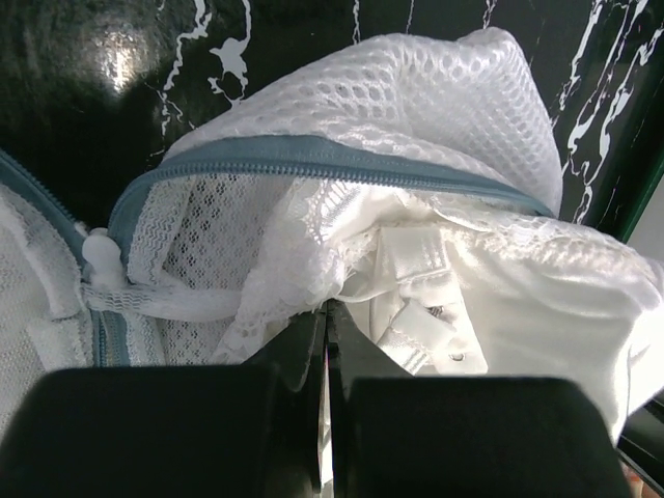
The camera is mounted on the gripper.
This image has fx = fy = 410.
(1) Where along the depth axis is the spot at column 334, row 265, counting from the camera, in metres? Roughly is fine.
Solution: ~0.10 metres
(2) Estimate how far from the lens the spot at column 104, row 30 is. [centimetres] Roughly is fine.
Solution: ~9 centimetres
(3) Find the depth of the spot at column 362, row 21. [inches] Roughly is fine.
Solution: ~5 inches
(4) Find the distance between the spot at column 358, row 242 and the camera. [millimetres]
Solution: ~116 millimetres
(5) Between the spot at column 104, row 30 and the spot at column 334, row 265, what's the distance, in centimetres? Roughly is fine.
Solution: ~7 centimetres
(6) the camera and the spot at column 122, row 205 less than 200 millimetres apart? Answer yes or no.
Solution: yes
